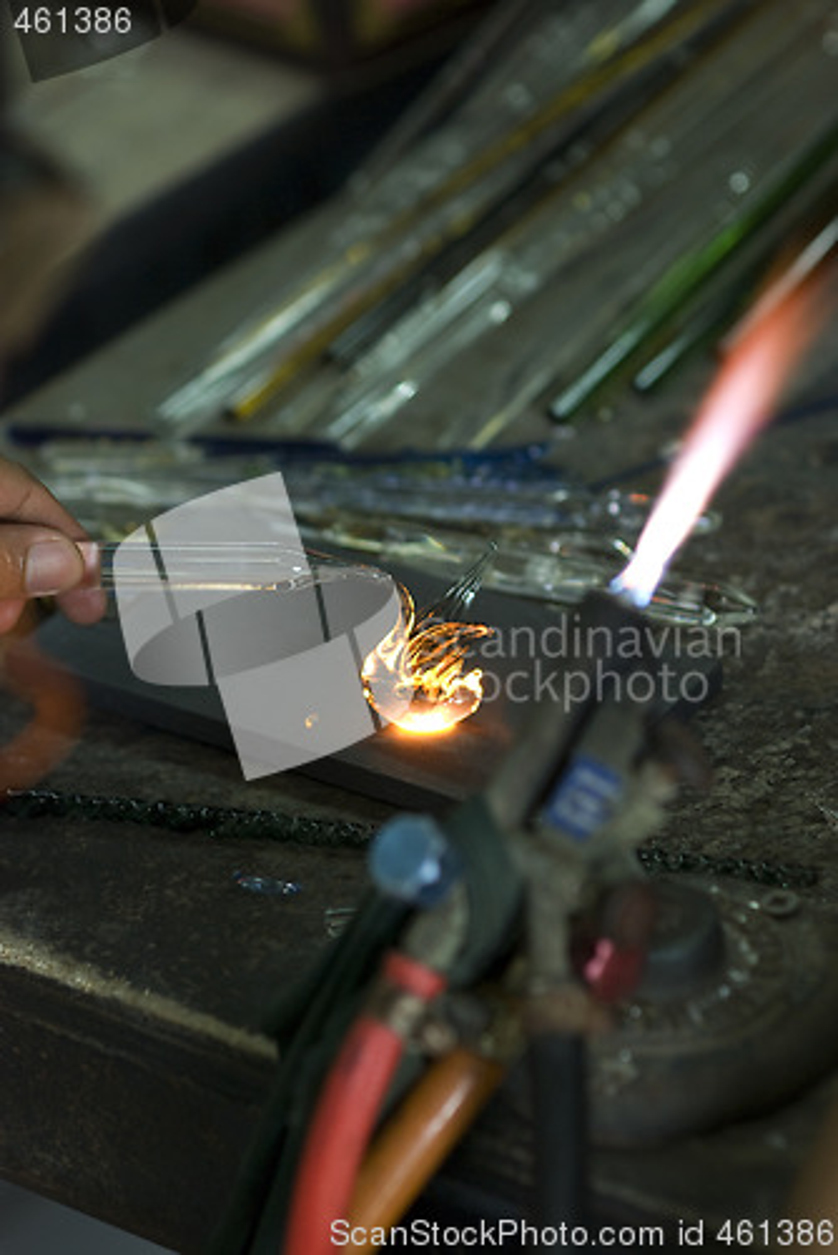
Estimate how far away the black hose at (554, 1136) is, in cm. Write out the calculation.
Edges: (562, 1032), (567, 1240)
True span ≈ 4.9 cm
Span in pixels = √((567 - 562)² + (1240 - 1032)²) = 208 px
Focal length ≈ 2990 px
Depth = focal length × true span / span in pixels = 2990 × 4.9 / 208 = 70.4 cm
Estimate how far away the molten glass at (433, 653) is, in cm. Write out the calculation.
Edges: (452, 620), (401, 735)
True span ≈ 3.9 cm
Span in pixels = √((452 - 401)² + (735 - 620)²) = 126 px
Depth = focal length × true span / span in pixels = 2990 × 3.9 / 126 = 92.5 cm
